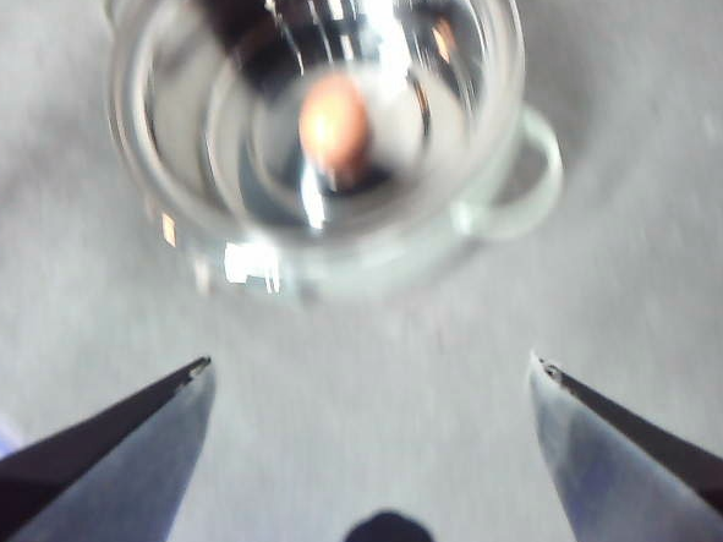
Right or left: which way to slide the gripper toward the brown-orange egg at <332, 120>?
left
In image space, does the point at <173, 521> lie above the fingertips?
no
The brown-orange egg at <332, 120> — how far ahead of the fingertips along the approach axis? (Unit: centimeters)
27.0
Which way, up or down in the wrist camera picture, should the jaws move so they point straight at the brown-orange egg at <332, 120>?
up
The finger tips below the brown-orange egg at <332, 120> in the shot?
yes
